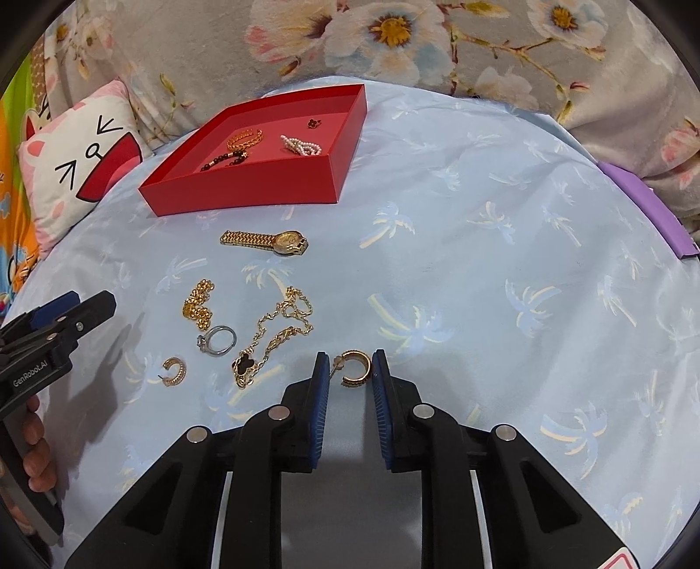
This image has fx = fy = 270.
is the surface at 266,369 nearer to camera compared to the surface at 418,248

Yes

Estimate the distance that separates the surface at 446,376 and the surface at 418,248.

0.093 m

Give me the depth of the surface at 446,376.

0.123 m

